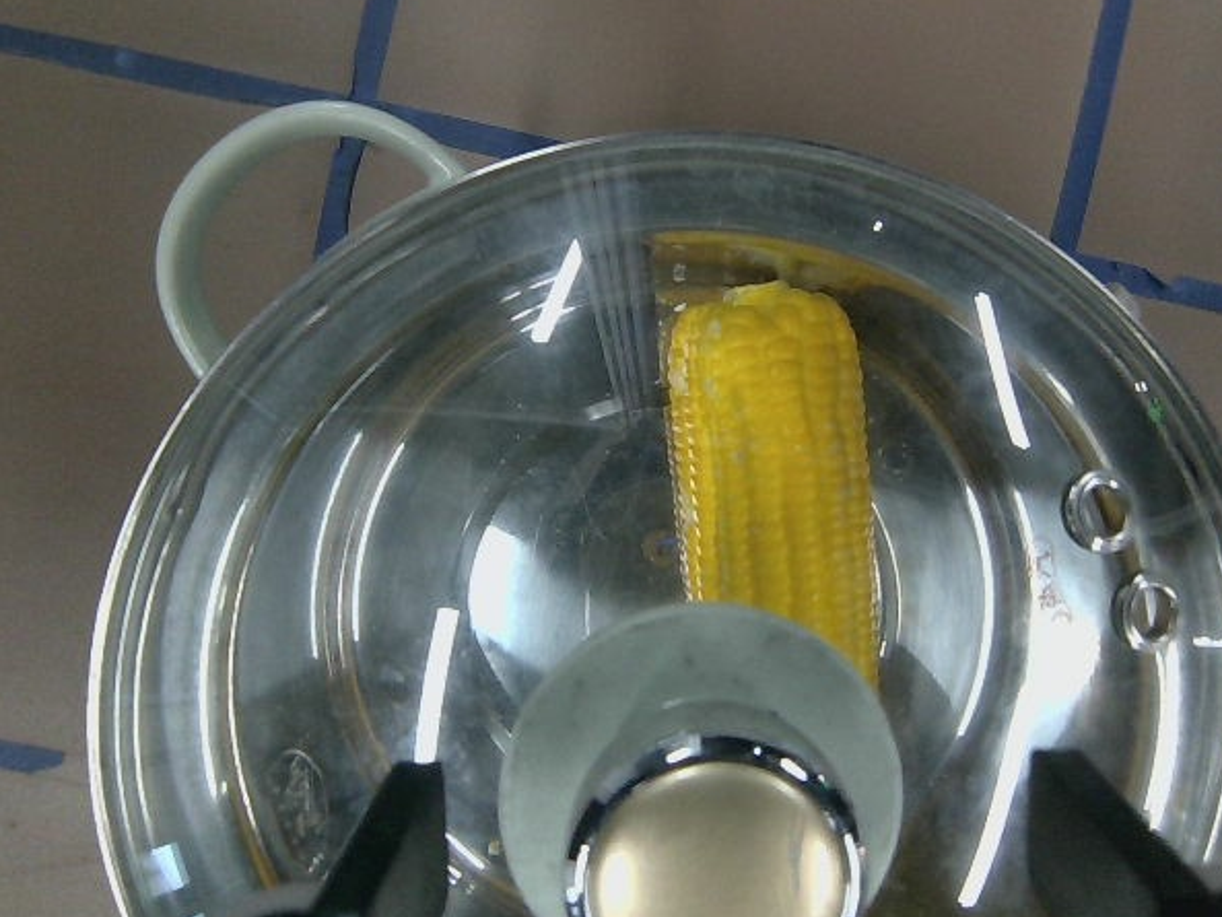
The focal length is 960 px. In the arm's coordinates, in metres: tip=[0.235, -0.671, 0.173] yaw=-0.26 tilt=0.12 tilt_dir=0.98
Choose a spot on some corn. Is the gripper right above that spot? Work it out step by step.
Corn: at (769, 470)
Where the gripper would land: (730, 773)
Gap right in the picture ≈ 0.018 m
Gap up in the picture ≈ 0.047 m
Picture right, in the arm's axes = (cos(yaw), sin(yaw)) = (cos(-0.26), sin(-0.26)) = (0.966, -0.257)
Picture up, in the arm's axes = (-sin(yaw), cos(yaw)) = (0.257, 0.966)
Move = gap right × picture right + gap up × picture up = 0.018 × (0.966, -0.257) + 0.047 × (0.257, 0.966) = (0.029, 0.041) m
New position = tip + move = (0.235, -0.671) + (0.029, 0.041) = (0.264, -0.630) m
Length of the move = √(0.029² + 0.041²) = 0.050 m
Lined up (within 0.02 m)? 0.050 ≥ 0.02, so no
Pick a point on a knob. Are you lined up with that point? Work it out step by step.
Knob: at (709, 757)
Where the gripper would land: (730, 773)
Gap right in the picture ≈ -0.005 m
Gap up in the picture ≈ 0.012 m
Picture right, in the arm's axes = (cos(yaw), sin(yaw)) = (cos(-0.26), sin(-0.26)) = (0.966, -0.257)
Picture up, in the arm's axes = (-sin(yaw), cos(yaw)) = (0.257, 0.966)
Move = gap right × picture right + gap up × picture up = -0.005 × (0.966, -0.257) + 0.012 × (0.257, 0.966) = (-0.002, 0.013) m
New position = tip + move = (0.235, -0.671) + (-0.002, 0.013) = (0.233, -0.658) m
Length of the move = √((-0.002)² + 0.013²) = 0.013 m
Lined up (within 0.02 m)? 0.013 < 0.02, so yes
